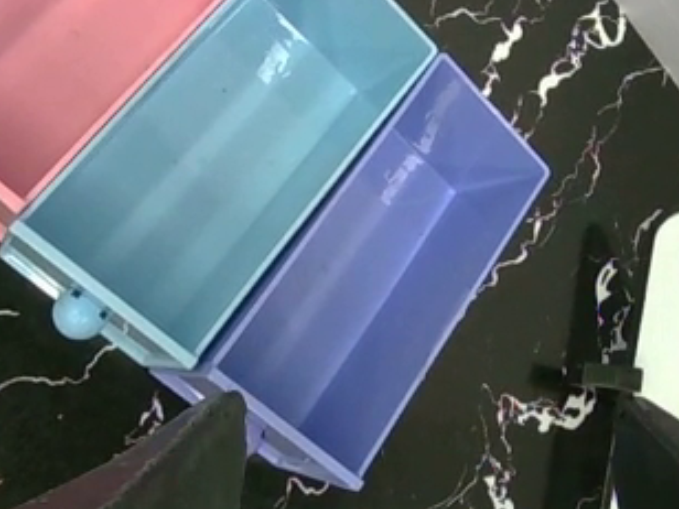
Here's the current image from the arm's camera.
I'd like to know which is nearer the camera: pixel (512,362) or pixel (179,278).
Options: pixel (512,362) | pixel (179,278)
pixel (179,278)
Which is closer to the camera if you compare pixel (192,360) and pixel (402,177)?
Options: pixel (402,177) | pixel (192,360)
pixel (192,360)
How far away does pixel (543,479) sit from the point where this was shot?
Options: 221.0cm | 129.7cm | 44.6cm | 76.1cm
44.6cm
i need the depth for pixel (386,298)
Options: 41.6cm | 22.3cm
41.6cm
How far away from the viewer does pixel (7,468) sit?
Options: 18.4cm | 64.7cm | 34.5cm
34.5cm
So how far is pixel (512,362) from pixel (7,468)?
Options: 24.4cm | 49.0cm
24.4cm
